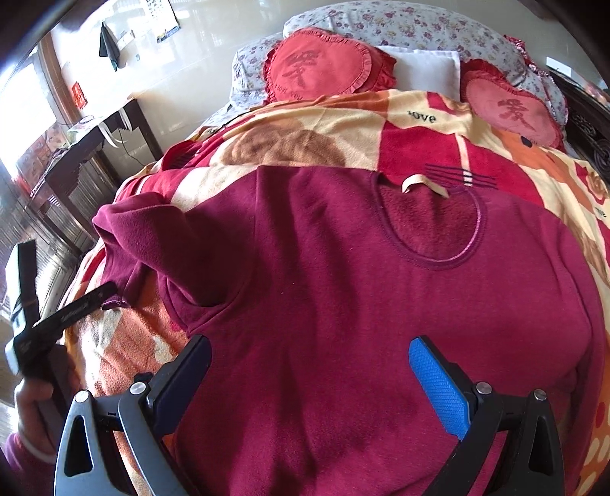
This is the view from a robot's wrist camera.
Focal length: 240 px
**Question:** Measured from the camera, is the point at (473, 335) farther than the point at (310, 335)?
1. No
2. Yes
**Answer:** 1.

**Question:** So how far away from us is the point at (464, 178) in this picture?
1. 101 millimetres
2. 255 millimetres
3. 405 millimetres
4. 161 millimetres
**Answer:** 2.

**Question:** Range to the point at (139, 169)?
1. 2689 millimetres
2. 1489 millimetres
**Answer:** 2.

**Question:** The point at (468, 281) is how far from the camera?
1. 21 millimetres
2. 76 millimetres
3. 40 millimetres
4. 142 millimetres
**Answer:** 4.

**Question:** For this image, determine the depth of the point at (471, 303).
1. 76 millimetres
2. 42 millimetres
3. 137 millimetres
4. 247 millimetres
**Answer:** 3.

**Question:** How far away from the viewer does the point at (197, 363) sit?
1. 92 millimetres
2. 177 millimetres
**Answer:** 1.

